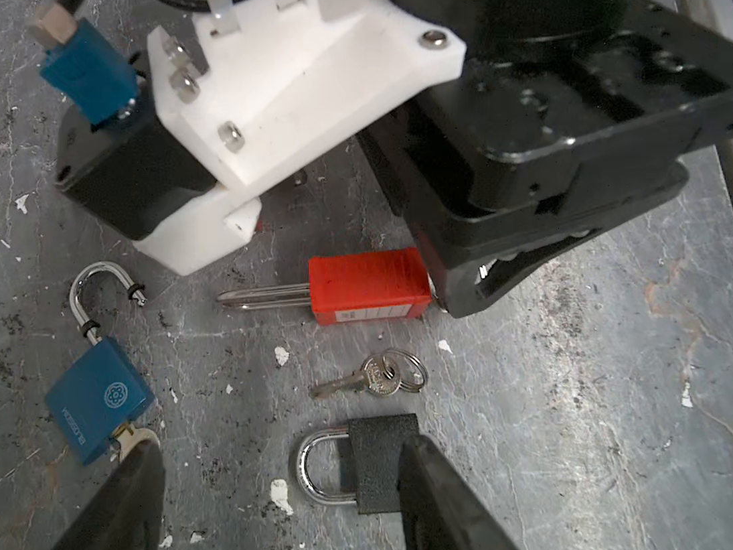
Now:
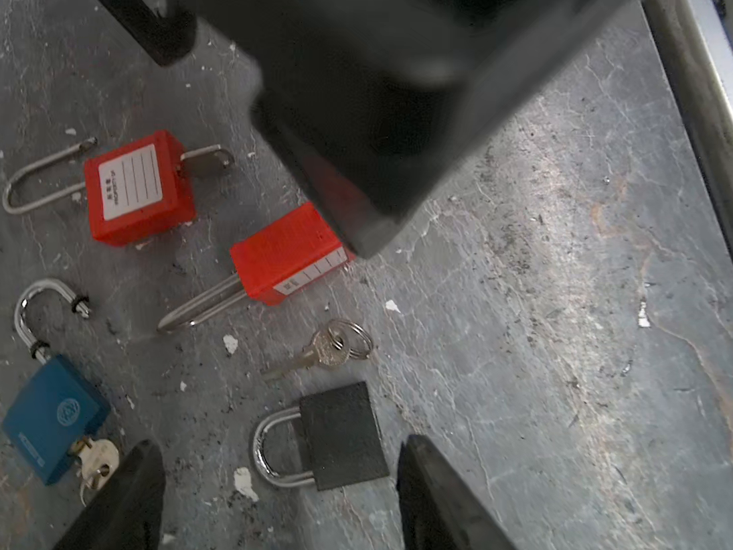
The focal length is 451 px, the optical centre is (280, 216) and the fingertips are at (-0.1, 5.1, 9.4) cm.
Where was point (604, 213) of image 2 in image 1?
[656, 293]
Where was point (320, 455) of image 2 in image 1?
[364, 479]
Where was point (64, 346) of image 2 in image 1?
[113, 330]
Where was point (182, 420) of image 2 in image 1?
[224, 422]
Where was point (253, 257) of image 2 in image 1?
[329, 275]
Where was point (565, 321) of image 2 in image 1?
[611, 389]
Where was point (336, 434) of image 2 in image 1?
[382, 461]
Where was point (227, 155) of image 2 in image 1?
[302, 175]
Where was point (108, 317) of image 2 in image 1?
[161, 309]
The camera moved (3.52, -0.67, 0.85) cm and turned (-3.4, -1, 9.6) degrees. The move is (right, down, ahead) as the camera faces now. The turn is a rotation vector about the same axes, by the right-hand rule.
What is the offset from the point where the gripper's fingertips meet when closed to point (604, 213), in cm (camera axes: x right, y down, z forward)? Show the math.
Same point in image 1: (656, 293)
Lens distortion: small
With the camera's turn undone = (656, 293) rotated by (3.4, 1, -9.6) degrees = (673, 202)
Parallax in x = 673 - 604 = 69 px
Pixels from centre = 673 - 280 = 393 px
Depth = (focal length * move right - pixels from centre * move ahead) / parallax = (451 * 3.52 - 393 * 0.85) / 69 = (1587.52 - 334.05) / 69 = 1253.47 / 69 = 18.2 cm
Right of the camera = (x - centre x) * depth / focal length = (604 - 280) * 18.2 / 451 = 13.1 cm
Down from the camera = (y - centre y) * depth / focal length = (213 - 216) * 18.2 / 451 = -0.1 cm
From the fingertips = (right, down, depth) - fingertips = (13.1, -0.1, 18.2) - (-0.1, 5.1, 9.4) = (13.2, -5.2, 8.8) cm
Between the fingers? no
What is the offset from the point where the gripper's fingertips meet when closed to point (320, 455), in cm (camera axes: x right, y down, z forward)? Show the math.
Same point in image 1: (364, 479)
Lens distortion: small
With the camera's turn undone = (364, 479) rotated by (3.4, 1, -9.6) degrees = (409, 428)
Parallax in x = 409 - 320 = 89 px
Pixels from centre = 409 - 280 = 129 px
Depth = (focal length * move right - pixels from centre * move ahead) / parallax = (451 * 3.52 - 129 * 0.85) / 89 = (1587.52 - 109.65) / 89 = 1477.87 / 89 = 16.6 cm
Right of the camera: about 1.5 cm
Down from the camera: about 8.2 cm
From the fingertips = (right, down, depth) - fingertips = (1.5, 8.2, 16.6) - (-0.1, 5.1, 9.4) = (1.6, 3.1, 7.2) cm
Between the fingers? no
